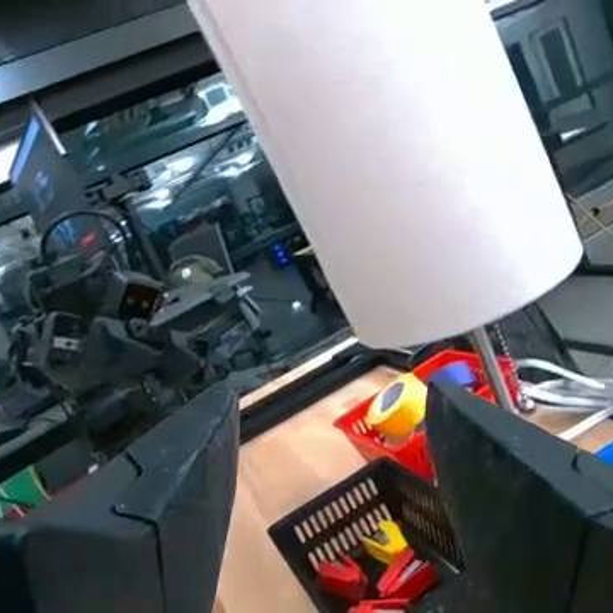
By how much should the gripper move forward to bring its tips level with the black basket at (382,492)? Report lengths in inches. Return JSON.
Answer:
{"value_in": 10.3}
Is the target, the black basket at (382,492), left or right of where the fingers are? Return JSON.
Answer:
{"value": "right"}
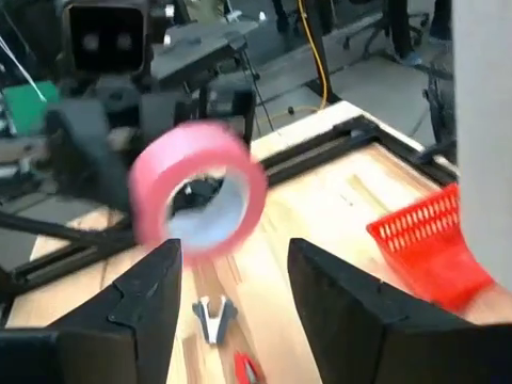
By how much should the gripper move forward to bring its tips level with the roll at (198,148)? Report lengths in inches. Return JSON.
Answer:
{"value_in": 1.3}
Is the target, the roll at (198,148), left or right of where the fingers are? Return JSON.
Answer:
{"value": "left"}
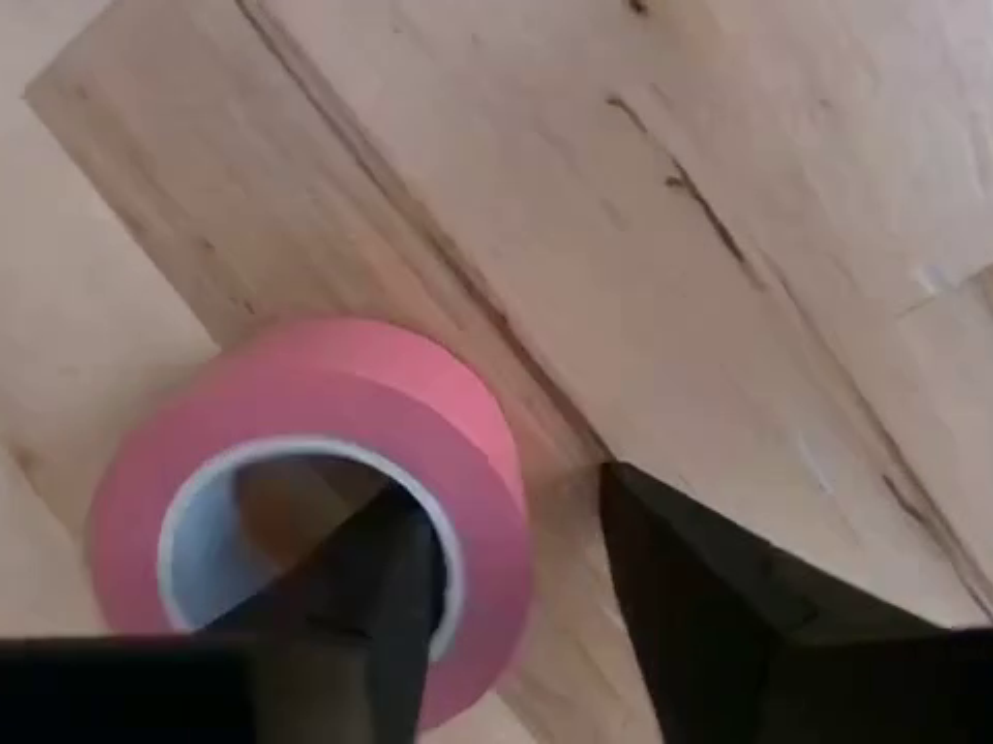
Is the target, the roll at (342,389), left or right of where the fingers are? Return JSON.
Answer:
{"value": "left"}
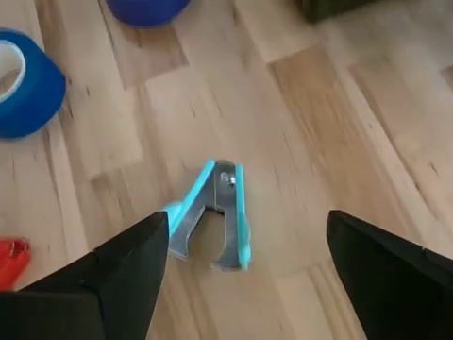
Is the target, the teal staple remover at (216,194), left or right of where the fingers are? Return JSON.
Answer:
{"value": "left"}
